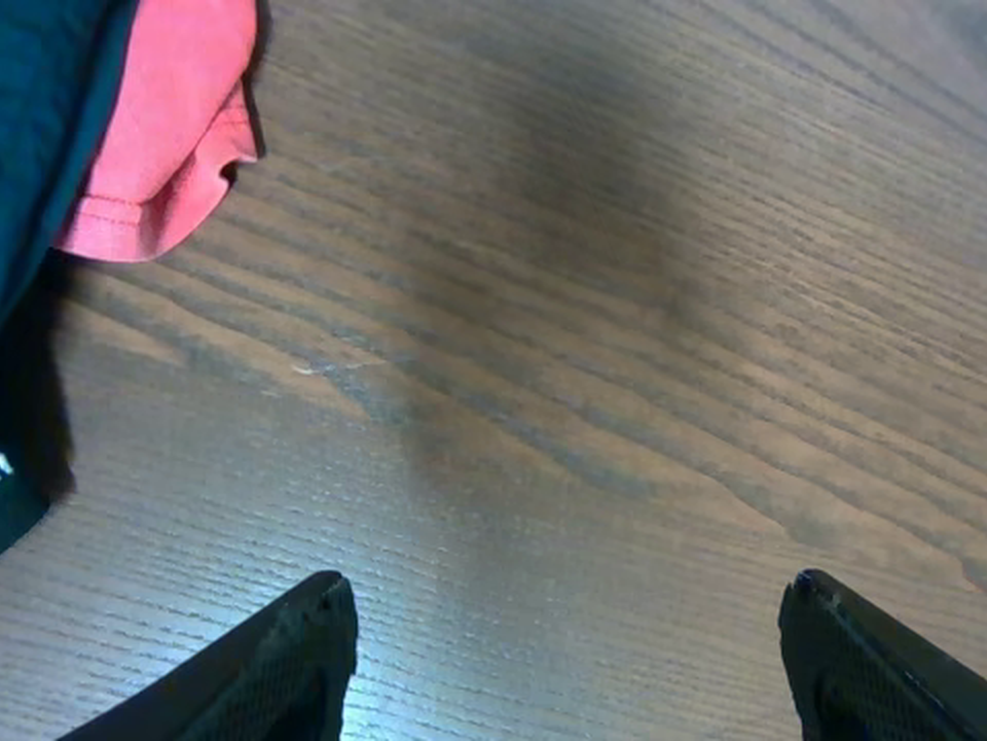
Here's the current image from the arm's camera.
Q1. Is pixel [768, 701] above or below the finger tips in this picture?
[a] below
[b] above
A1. [a]

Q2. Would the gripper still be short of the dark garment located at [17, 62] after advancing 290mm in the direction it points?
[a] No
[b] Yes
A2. [a]

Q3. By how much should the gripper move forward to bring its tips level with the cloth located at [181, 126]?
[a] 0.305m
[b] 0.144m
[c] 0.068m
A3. [b]

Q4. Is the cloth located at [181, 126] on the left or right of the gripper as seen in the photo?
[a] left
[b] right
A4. [a]

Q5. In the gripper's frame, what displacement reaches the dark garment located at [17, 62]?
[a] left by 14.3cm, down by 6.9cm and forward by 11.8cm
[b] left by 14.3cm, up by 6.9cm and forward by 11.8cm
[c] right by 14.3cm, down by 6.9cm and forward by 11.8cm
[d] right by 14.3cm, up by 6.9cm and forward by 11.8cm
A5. [b]

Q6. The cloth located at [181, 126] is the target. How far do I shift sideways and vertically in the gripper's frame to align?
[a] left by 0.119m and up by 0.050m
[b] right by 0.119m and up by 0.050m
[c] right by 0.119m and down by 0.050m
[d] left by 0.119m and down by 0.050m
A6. [a]

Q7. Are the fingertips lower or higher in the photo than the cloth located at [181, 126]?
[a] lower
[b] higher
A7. [a]

